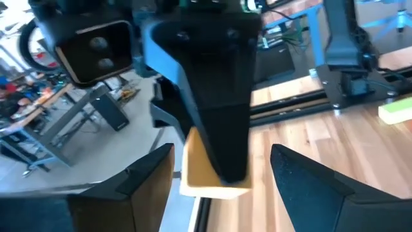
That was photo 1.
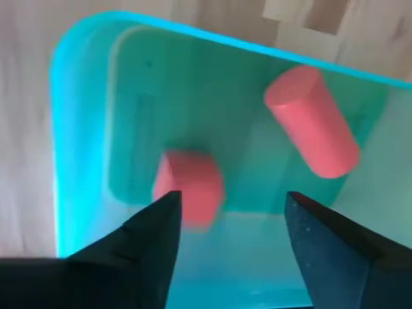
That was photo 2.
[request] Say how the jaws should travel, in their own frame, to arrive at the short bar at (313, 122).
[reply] right by 41 millimeters, up by 24 millimeters, forward by 43 millimeters
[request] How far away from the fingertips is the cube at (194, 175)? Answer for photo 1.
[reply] 24 millimeters
